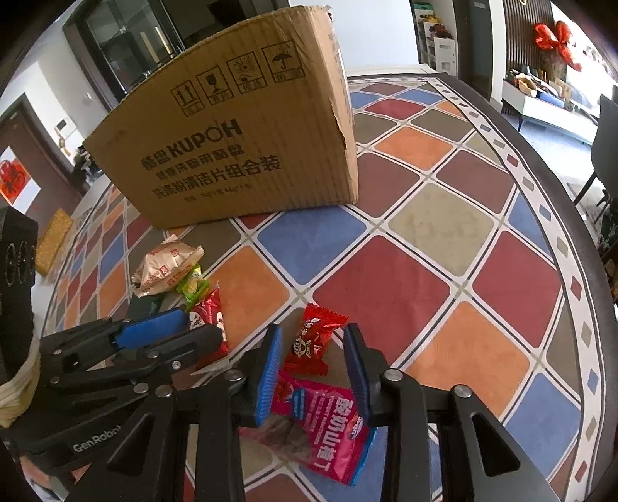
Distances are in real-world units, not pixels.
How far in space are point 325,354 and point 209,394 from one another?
80mm

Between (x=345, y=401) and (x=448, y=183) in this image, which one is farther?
(x=448, y=183)

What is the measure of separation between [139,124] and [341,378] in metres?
0.219

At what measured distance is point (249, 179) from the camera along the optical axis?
0.166 metres

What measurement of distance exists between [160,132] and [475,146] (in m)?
0.296

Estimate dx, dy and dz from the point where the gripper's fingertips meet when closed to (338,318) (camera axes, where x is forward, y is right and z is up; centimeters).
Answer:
(0.4, 1.4, 0.7)

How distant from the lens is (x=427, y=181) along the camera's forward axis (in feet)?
0.595

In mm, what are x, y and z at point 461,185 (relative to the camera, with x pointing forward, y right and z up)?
(170, 130, 70)

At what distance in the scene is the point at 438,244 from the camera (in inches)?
5.88

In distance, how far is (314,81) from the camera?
0.097 metres

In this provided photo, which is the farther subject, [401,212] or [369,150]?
[369,150]

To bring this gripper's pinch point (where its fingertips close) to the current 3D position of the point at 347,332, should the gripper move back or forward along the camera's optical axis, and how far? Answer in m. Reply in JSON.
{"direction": "back", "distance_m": 0.021}

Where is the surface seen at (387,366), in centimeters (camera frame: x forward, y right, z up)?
(8.3, 2.9, -3.9)

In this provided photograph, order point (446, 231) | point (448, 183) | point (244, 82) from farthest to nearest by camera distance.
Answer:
point (448, 183)
point (446, 231)
point (244, 82)

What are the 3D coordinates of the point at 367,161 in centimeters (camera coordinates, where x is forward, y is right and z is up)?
(21.2, 5.3, 10.2)

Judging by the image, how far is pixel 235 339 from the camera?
153 mm

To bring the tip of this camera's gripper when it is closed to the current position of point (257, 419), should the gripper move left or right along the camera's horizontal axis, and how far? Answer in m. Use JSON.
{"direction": "left", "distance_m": 0.018}

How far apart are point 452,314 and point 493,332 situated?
0.101 ft

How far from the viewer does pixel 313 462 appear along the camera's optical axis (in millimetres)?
92

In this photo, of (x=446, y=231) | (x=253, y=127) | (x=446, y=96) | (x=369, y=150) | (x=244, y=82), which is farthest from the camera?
(x=446, y=96)

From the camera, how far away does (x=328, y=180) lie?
6.36 inches

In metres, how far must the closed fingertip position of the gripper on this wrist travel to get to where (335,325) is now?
0.012

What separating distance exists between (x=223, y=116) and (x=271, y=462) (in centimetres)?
21.1

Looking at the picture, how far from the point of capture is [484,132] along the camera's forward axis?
20.1cm

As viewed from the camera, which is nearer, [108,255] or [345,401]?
[345,401]

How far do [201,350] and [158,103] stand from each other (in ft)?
0.521

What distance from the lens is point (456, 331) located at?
118 mm
